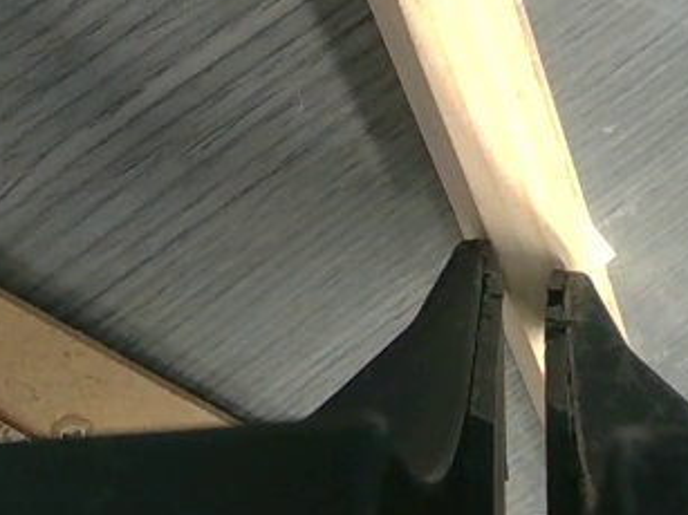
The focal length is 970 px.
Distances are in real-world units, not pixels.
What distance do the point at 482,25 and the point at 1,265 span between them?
0.242 feet

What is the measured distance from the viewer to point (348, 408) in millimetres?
91

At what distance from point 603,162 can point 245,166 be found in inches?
2.42

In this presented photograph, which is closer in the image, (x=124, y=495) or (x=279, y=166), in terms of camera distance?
(x=124, y=495)

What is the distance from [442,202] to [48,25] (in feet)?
0.21

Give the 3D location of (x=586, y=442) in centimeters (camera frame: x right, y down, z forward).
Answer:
(2.0, 1.5, 7.7)

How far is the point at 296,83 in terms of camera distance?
142 millimetres

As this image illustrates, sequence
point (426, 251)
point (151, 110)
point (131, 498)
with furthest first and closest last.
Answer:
point (426, 251)
point (151, 110)
point (131, 498)

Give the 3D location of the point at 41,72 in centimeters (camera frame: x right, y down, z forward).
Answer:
(-3.8, -2.4, 13.3)

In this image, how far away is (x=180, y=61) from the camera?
136mm

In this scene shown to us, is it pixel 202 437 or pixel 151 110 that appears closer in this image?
pixel 202 437

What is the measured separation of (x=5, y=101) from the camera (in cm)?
13.4

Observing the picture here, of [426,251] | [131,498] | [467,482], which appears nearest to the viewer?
[131,498]

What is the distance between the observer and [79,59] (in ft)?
0.43

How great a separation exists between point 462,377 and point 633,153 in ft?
0.28

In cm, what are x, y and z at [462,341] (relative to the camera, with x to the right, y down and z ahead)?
(1.3, 0.9, 10.7)

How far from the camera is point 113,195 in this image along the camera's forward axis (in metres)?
0.14

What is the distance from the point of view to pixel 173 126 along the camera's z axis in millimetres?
141

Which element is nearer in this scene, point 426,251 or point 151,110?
point 151,110

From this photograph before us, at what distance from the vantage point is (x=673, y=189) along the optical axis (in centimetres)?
17.2

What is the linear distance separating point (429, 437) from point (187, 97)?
0.243ft

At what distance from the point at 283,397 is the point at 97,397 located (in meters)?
0.03

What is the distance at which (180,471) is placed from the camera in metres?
0.04
